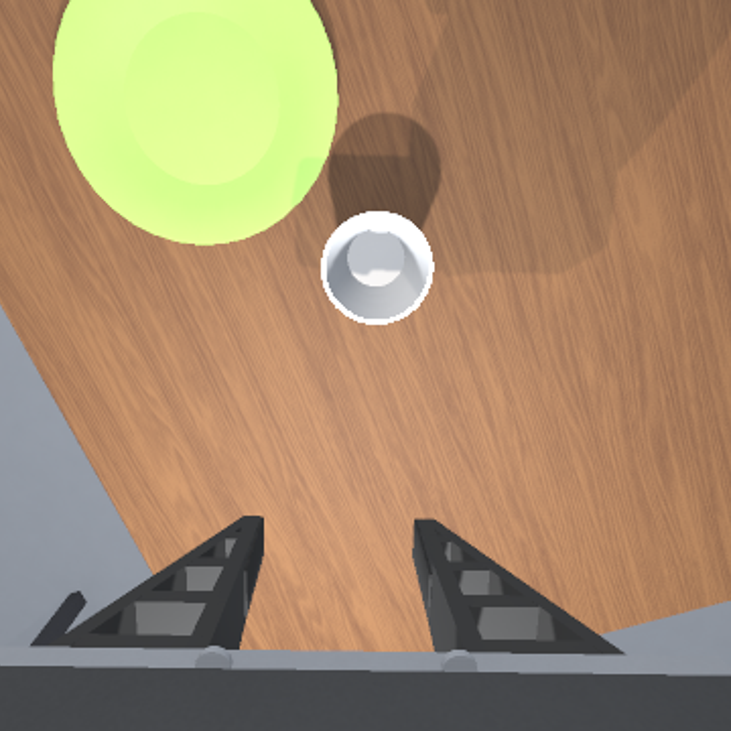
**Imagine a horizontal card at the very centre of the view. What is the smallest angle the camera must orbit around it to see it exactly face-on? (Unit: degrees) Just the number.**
17

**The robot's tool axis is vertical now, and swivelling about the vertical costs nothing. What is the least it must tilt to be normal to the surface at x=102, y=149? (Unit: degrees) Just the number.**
23

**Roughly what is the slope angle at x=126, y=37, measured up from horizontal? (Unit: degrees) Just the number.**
21

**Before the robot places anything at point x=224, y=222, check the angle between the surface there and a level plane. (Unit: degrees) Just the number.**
23

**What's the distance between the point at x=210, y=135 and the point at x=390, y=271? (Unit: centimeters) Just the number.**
17.2

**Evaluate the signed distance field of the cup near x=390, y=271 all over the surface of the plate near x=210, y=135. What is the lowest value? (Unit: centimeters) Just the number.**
4.3

